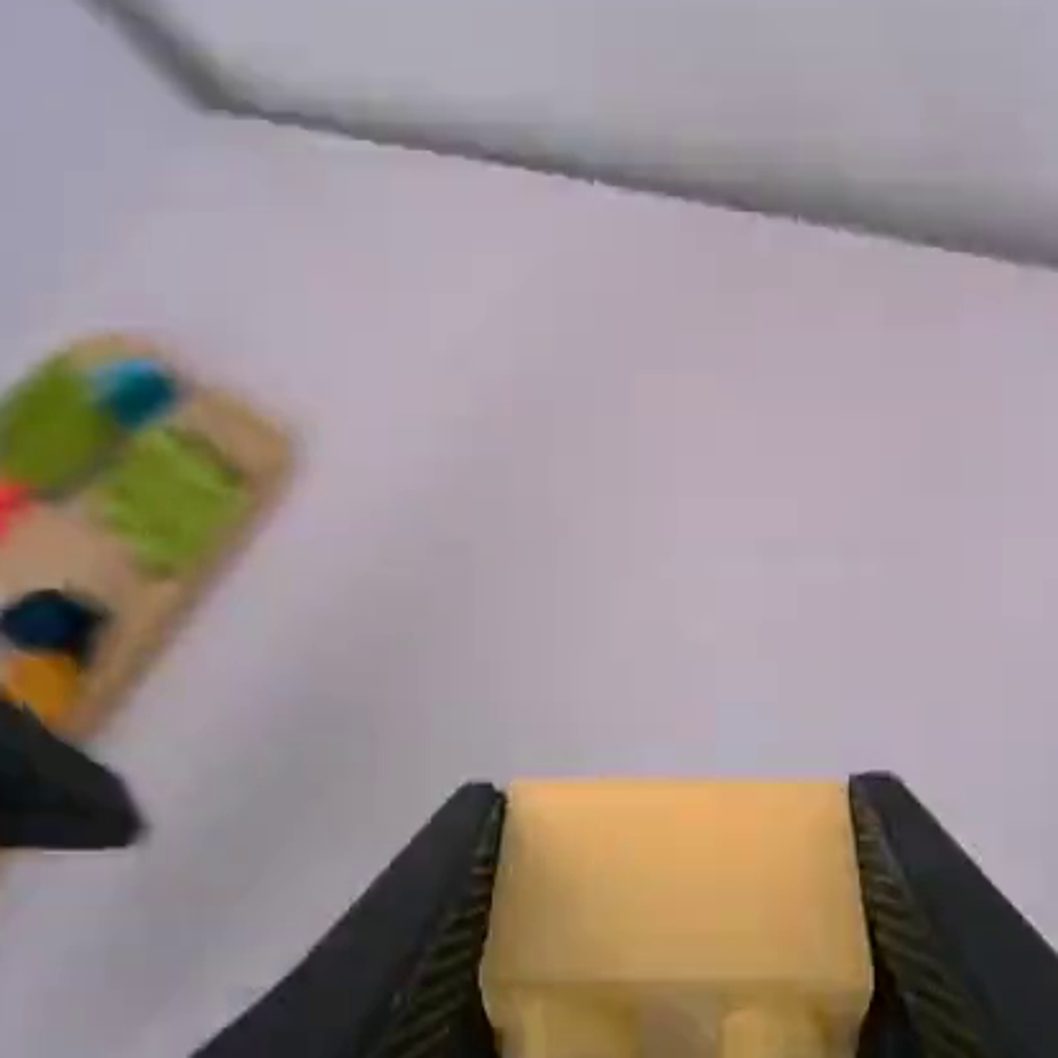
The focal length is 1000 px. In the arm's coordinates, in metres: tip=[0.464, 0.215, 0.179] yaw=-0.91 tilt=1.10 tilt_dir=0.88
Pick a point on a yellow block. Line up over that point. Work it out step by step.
Yellow block: at (676, 891)
Where the gripper would land: (685, 834)
Error right in the picture: about 0.002 m
Error up in the picture: about -0.007 m
Picture right, in the arm's axes = (cos(yaw), sin(yaw)) = (cos(-0.91), sin(-0.91)) = (0.614, -0.790)
Picture up, in the arm's axes = (-sin(yaw), cos(yaw)) = (0.790, 0.614)
Move = error right * picture right + error up * picture up = 0.002 * (0.614, -0.790) + (-0.007) * (0.790, 0.614) = (-0.004, -0.006) m
New position = tip + move = (0.464, 0.215) + (-0.004, -0.006) = (0.460, 0.209) m
Distance to move = sqrt((-0.004)^2 + (-0.006)^2) = 0.007 m
Lined up before moving (within 0.02 m)? 0.007 < 0.02, so yes
